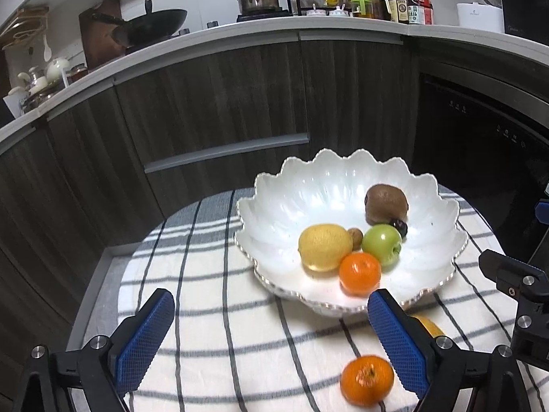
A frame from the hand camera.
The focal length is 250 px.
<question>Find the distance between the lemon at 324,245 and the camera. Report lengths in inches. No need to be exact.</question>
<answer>10 in.</answer>
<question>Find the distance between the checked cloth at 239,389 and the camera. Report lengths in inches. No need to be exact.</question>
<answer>8 in.</answer>
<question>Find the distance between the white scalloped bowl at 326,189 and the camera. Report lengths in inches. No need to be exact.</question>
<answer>15 in.</answer>
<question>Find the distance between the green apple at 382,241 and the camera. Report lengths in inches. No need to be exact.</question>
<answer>10 in.</answer>
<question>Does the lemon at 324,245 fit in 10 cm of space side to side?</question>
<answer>Yes.</answer>
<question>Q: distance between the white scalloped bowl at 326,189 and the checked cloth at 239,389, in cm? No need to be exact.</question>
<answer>30 cm.</answer>
